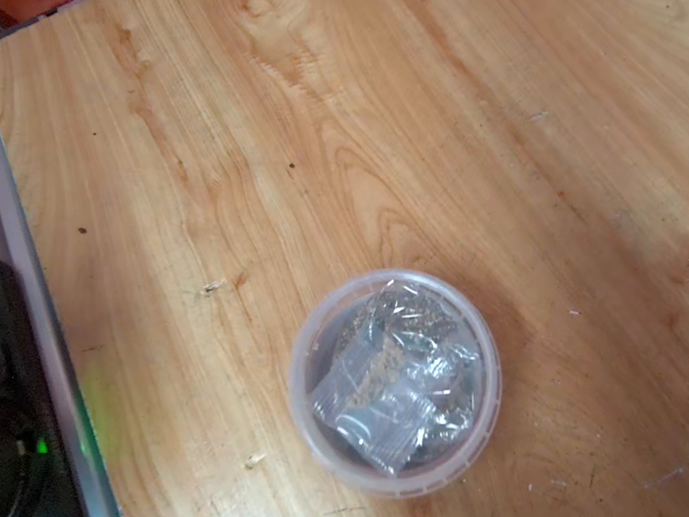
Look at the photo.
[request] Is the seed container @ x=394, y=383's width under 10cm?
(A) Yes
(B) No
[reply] (A)
